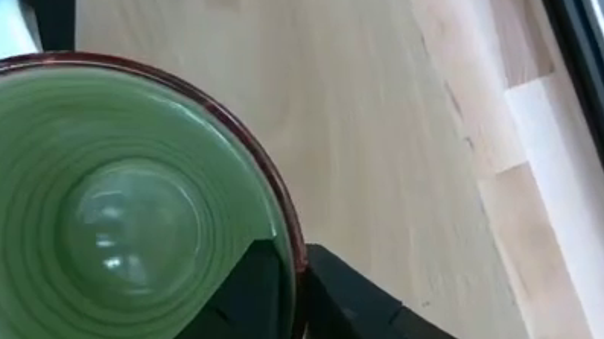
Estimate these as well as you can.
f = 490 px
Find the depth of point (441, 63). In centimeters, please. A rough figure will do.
38 centimetres.
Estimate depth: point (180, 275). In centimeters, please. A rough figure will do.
16 centimetres.
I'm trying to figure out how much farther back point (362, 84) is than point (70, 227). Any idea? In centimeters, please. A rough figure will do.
21 centimetres.
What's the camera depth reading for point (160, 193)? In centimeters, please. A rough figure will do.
16 centimetres.
